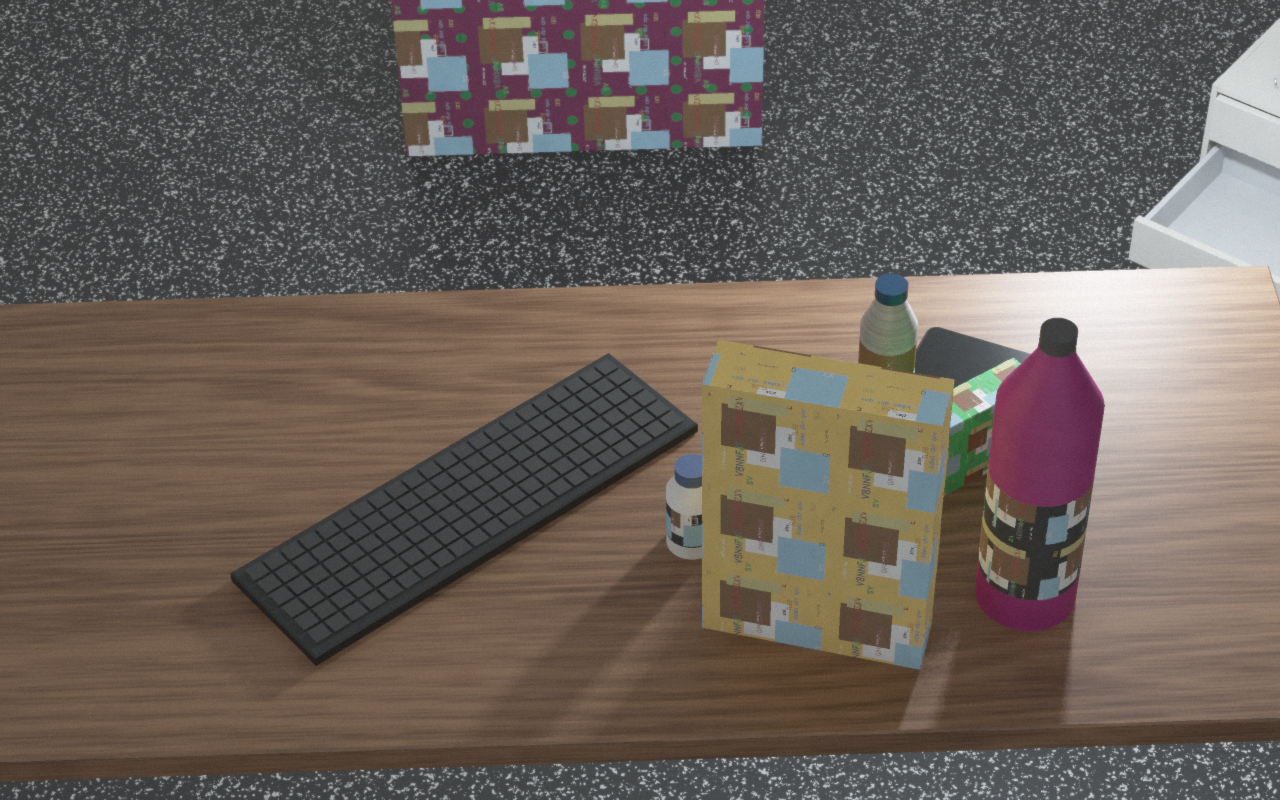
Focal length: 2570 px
<question>Estimate the camera's range to the keyboard at column 461, row 507. No need to be exact.</question>
<answer>It's about 2.3 m away.</answer>
<question>From where this photo was taken, how far away is the bottle at column 685, row 508? No need to be exact.</question>
<answer>About 2.2 m.</answer>
<question>Give the depth of the spot at column 1047, row 415 relative to the camera. No need to be exact.</question>
<answer>It's roughly 2.1 m from the lens.</answer>
<question>Is the spot at column 1021, row 420 less than 1.5 m out from the lens?</question>
<answer>no</answer>
